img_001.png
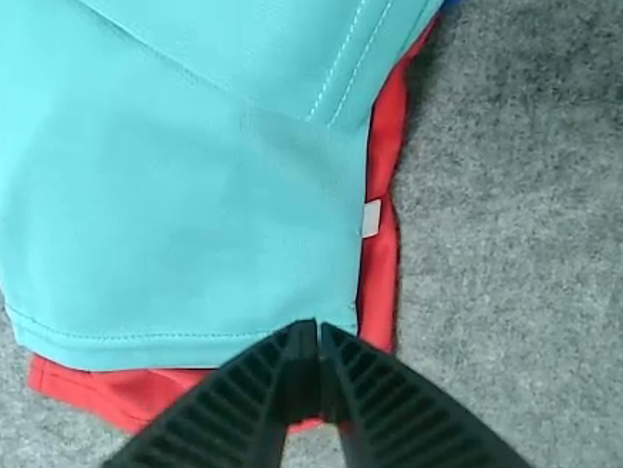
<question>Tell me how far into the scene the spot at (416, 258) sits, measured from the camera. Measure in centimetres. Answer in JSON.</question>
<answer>{"result_cm": 24.2}</answer>
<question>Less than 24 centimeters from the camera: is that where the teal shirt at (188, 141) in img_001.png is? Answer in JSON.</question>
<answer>{"result": true}</answer>
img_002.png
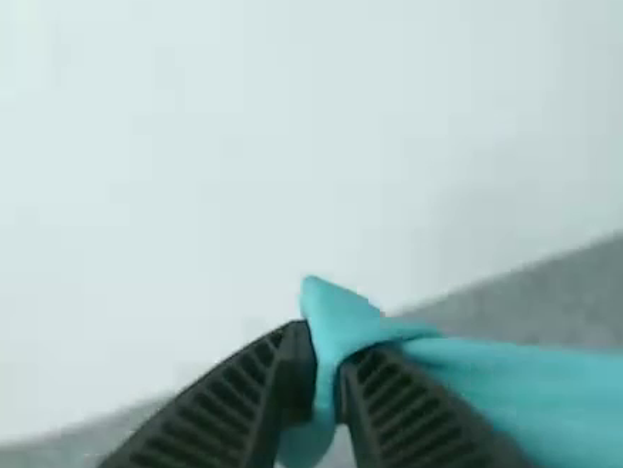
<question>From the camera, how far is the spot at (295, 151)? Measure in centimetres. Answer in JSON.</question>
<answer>{"result_cm": 54.3}</answer>
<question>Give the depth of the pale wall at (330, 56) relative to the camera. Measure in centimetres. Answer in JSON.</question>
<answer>{"result_cm": 50.7}</answer>
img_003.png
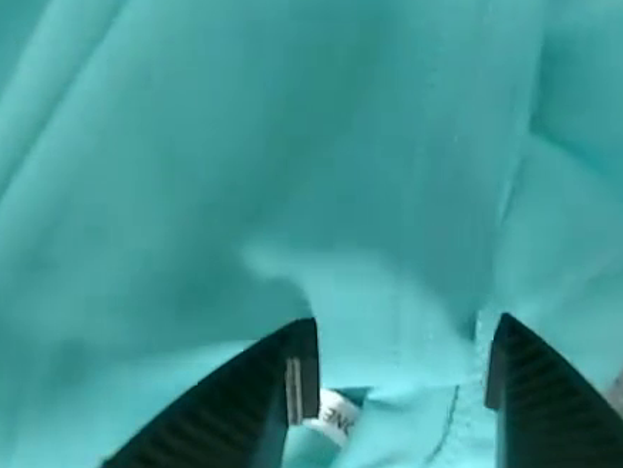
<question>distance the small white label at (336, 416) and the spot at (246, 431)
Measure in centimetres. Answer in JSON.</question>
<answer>{"result_cm": 3.9}</answer>
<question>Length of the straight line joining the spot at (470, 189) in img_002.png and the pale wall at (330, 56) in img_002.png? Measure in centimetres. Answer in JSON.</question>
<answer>{"result_cm": 17.9}</answer>
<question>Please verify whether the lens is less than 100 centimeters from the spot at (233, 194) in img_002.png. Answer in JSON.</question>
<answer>{"result": true}</answer>
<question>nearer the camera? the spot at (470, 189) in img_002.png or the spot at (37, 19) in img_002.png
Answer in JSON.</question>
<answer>{"result": "spot at (37, 19) in img_002.png"}</answer>
